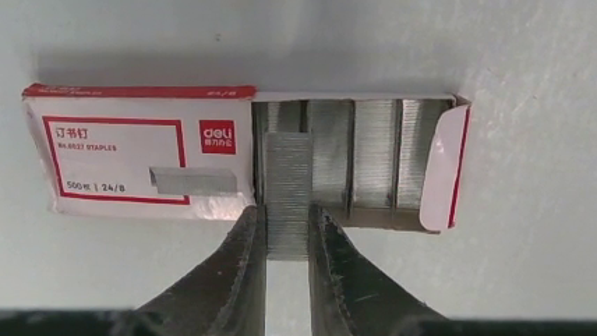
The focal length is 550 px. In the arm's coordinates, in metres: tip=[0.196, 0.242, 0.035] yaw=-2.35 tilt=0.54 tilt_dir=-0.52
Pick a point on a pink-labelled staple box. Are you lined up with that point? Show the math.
Pink-labelled staple box: at (141, 154)
Spot straight below the gripper: (291, 212)
Gap right in the picture ≈ -0.044 m
Gap up in the picture ≈ 0.014 m
Picture right, in the arm's axes = (cos(yaw), sin(yaw)) = (cos(-2.35), sin(-2.35)) = (-0.703, -0.711)
Picture up, in the arm's axes = (-sin(yaw), cos(yaw)) = (0.711, -0.703)
Move = gap right × picture right + gap up × picture up = -0.044 × (-0.703, -0.711) + 0.014 × (0.711, -0.703) = (0.041, 0.021) m
New position = tip + move = (0.196, 0.242) + (0.041, 0.021) = (0.237, 0.263) m
Distance to move = √(0.041² + 0.021²) = 0.046 m
Lined up (within 0.02 m)? 0.046 ≥ 0.02, so no
